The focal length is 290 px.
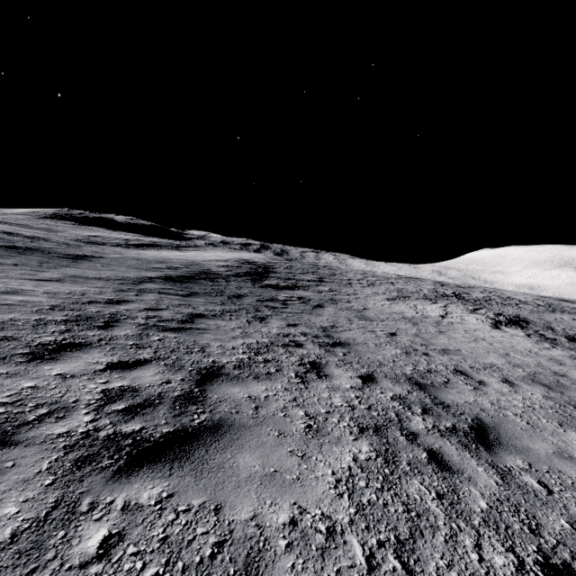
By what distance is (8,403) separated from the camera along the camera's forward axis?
2.70 metres

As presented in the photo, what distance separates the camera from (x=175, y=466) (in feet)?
7.67

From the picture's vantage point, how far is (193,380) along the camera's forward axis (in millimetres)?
4008

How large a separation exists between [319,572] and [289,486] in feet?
2.21

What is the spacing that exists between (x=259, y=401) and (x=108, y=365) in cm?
212

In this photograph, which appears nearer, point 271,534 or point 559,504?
point 271,534

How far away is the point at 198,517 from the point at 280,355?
4101 millimetres

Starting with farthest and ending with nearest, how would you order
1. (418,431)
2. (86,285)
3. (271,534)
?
(86,285) → (418,431) → (271,534)

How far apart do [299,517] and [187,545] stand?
780 millimetres

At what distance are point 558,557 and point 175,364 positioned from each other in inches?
176

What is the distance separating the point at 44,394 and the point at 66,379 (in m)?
0.39

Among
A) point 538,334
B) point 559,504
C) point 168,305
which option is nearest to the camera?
point 559,504

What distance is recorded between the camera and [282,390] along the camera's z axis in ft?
14.0

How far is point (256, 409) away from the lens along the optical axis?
3553 millimetres

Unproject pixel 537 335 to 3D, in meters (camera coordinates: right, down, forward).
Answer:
(13.82, 2.61, 15.94)

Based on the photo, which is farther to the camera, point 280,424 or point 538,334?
point 538,334

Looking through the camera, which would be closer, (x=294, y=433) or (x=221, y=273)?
(x=294, y=433)

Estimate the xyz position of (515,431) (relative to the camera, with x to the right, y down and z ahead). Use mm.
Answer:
(3495, 2208, 4430)

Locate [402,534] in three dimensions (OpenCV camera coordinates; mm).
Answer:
(847, 1818, 2127)

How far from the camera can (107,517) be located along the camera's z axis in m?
1.80

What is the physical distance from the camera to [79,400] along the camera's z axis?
2988 millimetres

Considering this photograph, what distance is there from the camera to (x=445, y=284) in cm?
3981

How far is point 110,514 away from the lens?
1.82 meters
